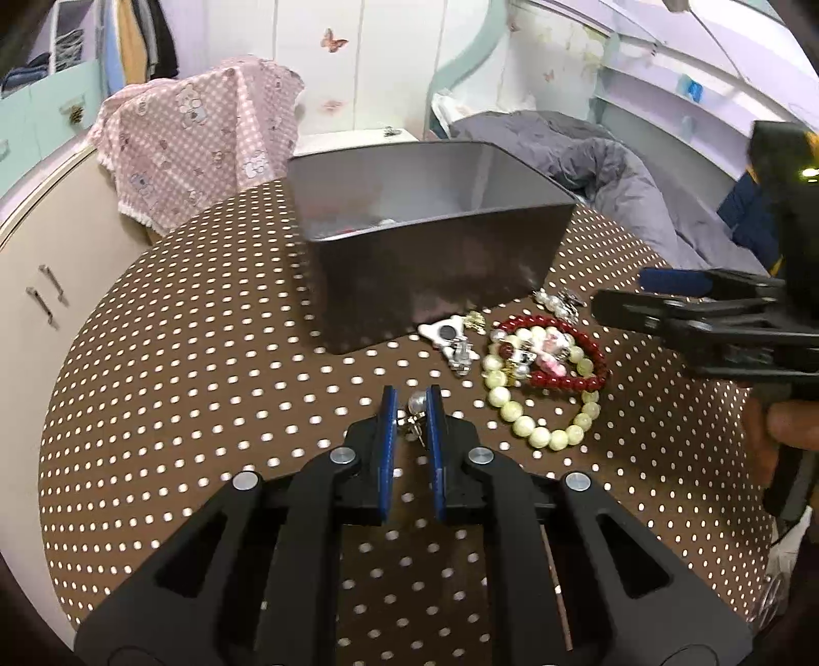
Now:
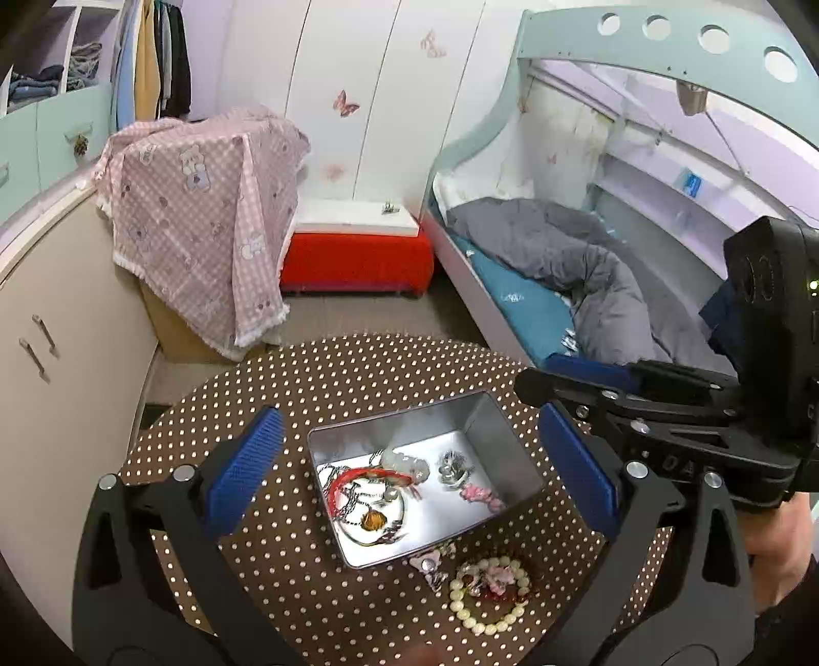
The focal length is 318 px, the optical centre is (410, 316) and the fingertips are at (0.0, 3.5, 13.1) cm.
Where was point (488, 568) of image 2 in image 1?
[532, 340]
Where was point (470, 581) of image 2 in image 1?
[510, 353]
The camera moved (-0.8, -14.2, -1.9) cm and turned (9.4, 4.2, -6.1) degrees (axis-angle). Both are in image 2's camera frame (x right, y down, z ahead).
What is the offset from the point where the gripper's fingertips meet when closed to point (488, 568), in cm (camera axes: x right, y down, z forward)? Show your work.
Match in image 1: (532, 340)
Lens distortion: too large to triangulate
Estimated depth: about 17.4 cm
Right of the camera: about 5.7 cm
Down from the camera: about 18.6 cm
Offset = (right, down, depth) - fingertips = (5.7, 18.6, 17.4) - (0.0, 3.5, 13.1) = (5.7, 15.1, 4.3) cm
Would closing now pinch that exact spot? no
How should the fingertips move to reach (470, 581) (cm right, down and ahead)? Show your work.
Match in image 1: (510, 353)
Lens distortion: too large to triangulate
Estimated depth: about 16.4 cm
Right of the camera: about 4.2 cm
Down from the camera: about 18.8 cm
Offset = (right, down, depth) - fingertips = (4.2, 18.8, 16.4) - (0.0, 3.5, 13.1) = (4.2, 15.3, 3.3) cm
Would closing now pinch that exact spot? no
